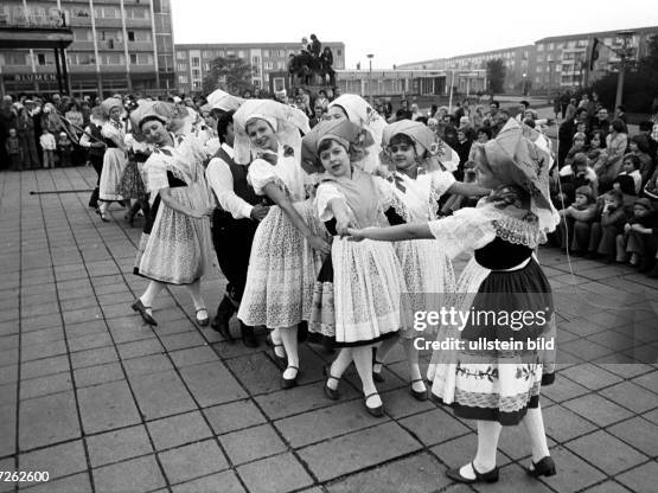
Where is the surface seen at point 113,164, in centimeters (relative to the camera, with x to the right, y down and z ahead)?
(-357, -136, 919)

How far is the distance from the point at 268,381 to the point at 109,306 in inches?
90.7

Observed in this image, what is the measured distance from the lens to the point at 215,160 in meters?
3.99

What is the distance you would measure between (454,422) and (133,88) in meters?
71.0

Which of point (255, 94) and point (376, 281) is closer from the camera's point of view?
point (376, 281)

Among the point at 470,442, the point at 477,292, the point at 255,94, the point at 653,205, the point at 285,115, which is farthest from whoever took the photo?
the point at 255,94

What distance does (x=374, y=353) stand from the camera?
3.96m

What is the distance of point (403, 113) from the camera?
1391cm

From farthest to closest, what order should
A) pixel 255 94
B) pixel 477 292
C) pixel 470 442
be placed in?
pixel 255 94, pixel 470 442, pixel 477 292

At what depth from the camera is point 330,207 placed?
3.19 meters

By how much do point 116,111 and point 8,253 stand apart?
2937 mm

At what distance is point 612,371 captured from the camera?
152 inches

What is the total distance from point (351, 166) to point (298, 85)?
19.3 m

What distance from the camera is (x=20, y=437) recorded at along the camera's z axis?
323 centimetres

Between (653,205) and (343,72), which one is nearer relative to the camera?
(653,205)

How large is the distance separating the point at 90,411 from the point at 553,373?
9.00 ft

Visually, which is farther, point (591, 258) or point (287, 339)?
point (591, 258)

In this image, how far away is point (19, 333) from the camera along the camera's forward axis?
4792mm

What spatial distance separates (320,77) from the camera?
71.8 feet

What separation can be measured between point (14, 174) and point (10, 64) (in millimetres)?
54664

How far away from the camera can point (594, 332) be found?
178 inches

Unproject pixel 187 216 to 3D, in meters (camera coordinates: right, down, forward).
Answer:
(-1.18, -0.25, 4.63)

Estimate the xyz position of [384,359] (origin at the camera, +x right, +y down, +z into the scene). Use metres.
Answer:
(0.41, 0.83, 4.07)
